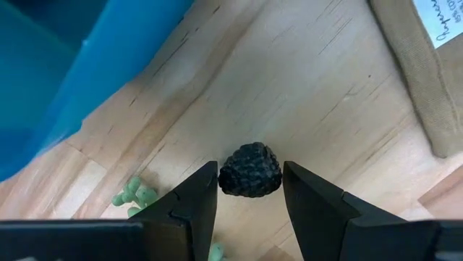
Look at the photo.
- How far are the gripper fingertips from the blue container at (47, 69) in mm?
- 88 mm away.
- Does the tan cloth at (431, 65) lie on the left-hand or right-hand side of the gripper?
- right
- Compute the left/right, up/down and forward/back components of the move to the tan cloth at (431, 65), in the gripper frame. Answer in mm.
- Shift 75 mm to the right, 48 mm up and 7 mm forward.
